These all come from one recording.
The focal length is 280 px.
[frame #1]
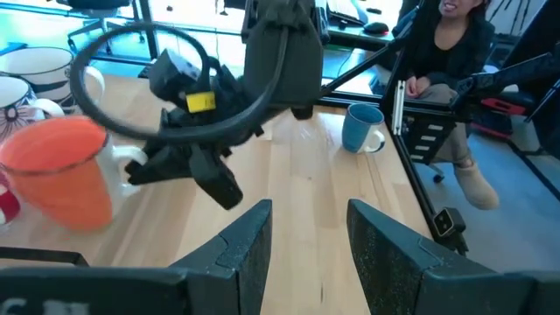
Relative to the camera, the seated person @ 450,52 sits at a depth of 50.7 inches.
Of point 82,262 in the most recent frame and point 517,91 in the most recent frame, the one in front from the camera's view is point 82,262 in the most recent frame.
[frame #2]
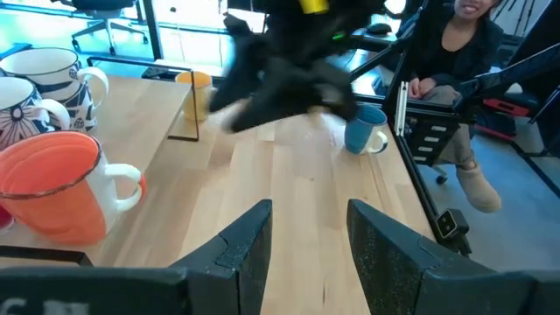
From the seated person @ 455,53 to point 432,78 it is 5.4 inches.
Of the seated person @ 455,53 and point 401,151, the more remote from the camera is the seated person @ 455,53.
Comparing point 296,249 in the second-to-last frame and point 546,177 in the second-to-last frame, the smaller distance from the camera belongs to point 296,249 in the second-to-last frame.
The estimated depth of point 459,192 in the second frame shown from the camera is 70.7 inches.
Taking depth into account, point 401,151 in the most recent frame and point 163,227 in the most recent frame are 23.4 inches apart.
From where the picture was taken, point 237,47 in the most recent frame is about 11.1 inches away.
